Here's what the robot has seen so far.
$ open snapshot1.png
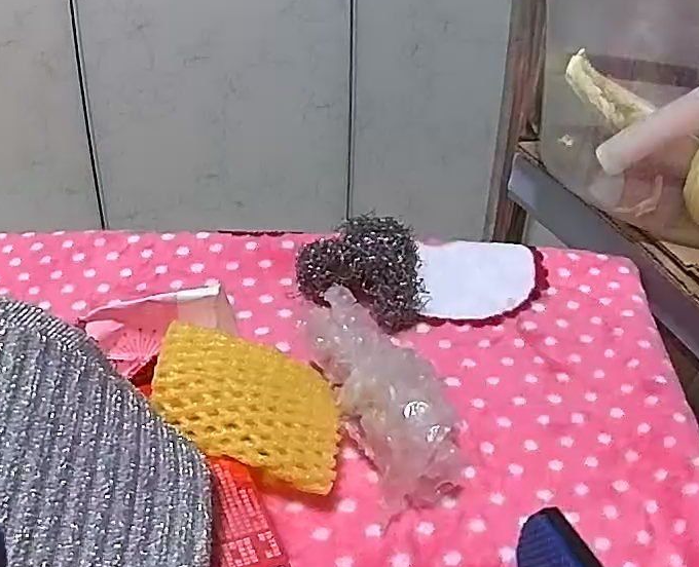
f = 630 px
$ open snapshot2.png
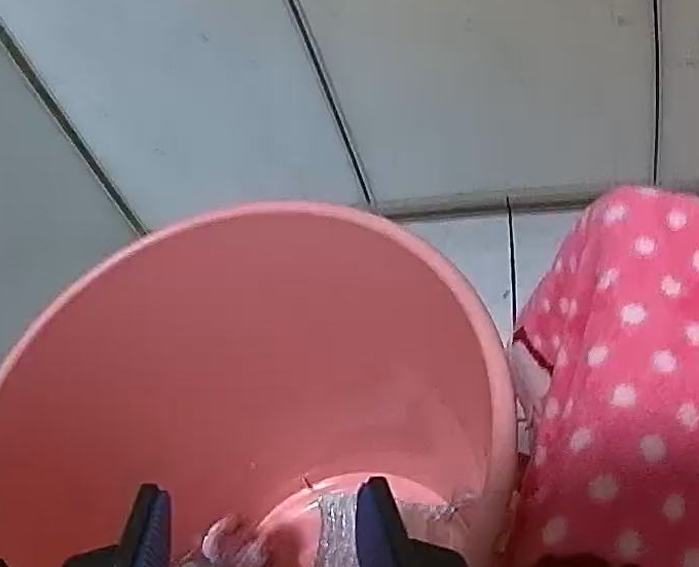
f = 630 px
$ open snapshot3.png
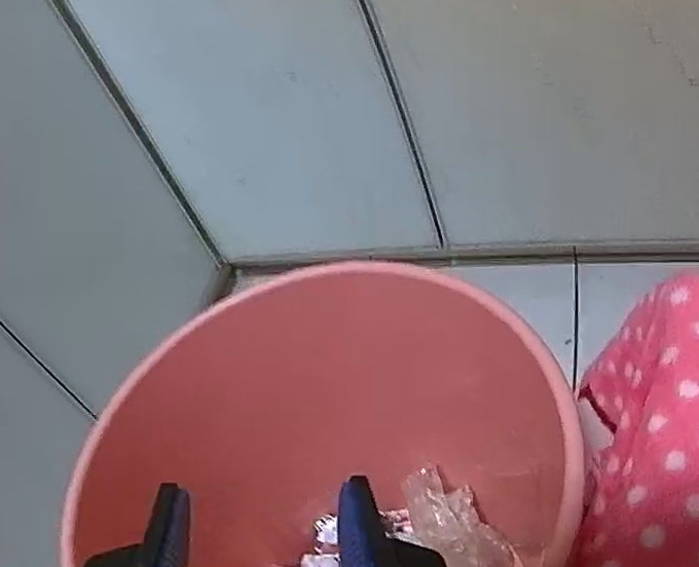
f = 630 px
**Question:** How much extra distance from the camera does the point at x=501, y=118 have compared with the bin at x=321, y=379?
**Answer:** 38.0 centimetres

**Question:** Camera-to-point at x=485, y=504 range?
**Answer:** 36.3 centimetres

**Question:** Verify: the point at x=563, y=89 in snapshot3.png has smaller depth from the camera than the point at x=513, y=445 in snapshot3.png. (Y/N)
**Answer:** N

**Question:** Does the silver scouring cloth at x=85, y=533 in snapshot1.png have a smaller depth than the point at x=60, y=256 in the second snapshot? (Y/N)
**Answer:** Y

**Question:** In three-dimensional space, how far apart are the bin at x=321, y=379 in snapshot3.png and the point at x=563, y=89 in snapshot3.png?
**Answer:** 50.6 centimetres

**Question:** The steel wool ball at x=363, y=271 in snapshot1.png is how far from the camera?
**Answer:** 32.8 centimetres

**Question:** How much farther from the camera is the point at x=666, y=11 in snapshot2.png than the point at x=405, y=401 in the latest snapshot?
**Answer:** 23.4 centimetres

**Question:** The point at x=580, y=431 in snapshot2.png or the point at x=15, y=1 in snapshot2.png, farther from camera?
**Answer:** The point at x=15, y=1 in snapshot2.png

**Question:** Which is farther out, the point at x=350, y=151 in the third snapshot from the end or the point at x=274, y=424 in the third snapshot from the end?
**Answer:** The point at x=350, y=151 in the third snapshot from the end

